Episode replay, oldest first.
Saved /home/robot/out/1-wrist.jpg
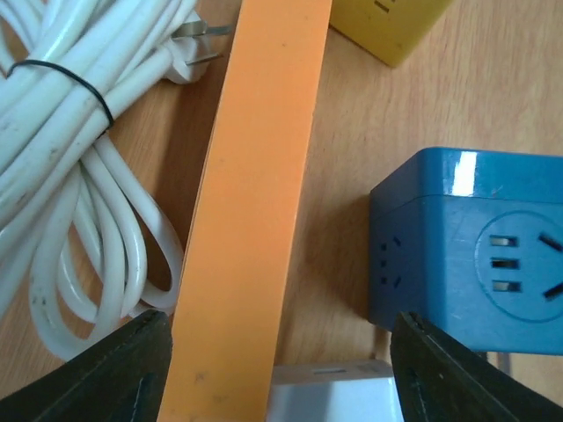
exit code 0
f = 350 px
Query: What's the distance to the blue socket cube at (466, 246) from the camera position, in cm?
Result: 9.5
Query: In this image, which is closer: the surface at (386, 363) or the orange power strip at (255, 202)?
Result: orange power strip at (255, 202)
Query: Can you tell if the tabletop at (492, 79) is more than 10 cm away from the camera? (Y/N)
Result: Y
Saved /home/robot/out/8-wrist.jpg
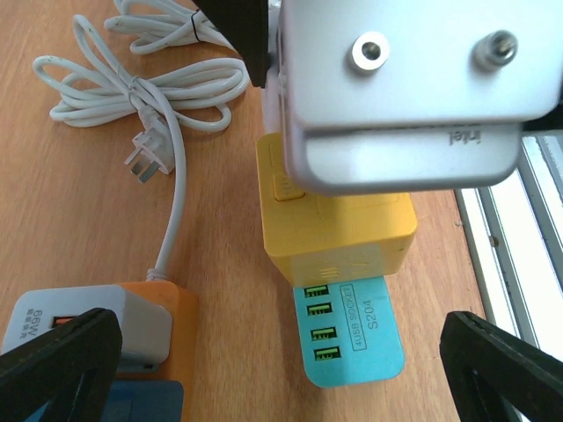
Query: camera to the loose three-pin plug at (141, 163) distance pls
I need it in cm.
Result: 25.5
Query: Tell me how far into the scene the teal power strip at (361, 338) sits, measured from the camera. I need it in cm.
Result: 16.8
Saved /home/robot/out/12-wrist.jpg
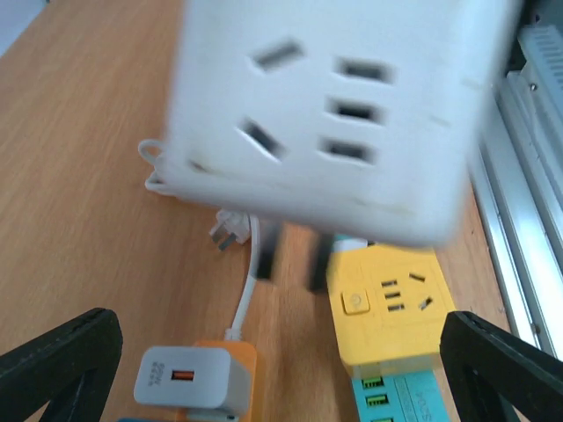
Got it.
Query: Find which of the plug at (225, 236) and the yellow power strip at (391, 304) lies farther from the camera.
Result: plug
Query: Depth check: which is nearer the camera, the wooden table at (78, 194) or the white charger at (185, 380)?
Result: white charger
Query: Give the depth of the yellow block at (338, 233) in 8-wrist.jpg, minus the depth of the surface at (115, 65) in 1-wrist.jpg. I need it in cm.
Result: 2.8
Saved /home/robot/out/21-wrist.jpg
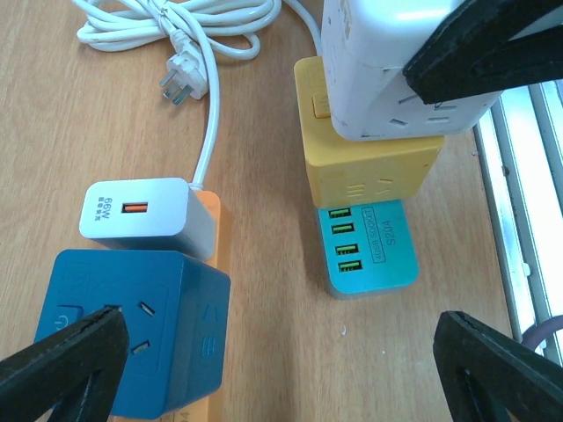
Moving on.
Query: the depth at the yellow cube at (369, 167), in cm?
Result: 15.4
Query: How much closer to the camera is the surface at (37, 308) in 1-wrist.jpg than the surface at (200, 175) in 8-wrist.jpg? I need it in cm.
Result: 15.7
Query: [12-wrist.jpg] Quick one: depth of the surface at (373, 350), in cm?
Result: 16.3
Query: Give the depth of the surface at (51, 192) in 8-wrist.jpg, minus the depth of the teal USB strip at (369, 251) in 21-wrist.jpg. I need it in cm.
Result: 8.3
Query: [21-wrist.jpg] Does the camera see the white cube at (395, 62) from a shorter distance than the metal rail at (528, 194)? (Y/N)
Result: Y
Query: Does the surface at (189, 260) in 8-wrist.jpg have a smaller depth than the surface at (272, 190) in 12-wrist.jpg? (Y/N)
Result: N
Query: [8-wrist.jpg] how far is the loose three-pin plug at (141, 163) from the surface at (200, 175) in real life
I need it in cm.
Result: 4.5
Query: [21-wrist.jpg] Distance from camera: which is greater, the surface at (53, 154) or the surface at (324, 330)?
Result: surface at (53, 154)
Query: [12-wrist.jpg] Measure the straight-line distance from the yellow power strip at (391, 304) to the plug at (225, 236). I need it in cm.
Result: 17.2
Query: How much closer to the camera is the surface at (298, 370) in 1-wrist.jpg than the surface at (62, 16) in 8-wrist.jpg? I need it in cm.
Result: 24.1
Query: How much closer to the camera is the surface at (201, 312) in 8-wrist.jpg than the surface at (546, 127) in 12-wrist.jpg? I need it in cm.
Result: 10.5
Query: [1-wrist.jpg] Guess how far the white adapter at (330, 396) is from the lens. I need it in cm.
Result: 11.7
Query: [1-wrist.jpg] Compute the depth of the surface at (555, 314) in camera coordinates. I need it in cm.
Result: 9.3
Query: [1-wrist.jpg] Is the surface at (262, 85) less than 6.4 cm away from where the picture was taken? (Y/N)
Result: N
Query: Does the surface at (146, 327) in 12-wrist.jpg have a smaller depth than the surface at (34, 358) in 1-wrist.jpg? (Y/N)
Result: N
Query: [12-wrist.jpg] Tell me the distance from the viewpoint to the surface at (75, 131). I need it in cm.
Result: 44.5
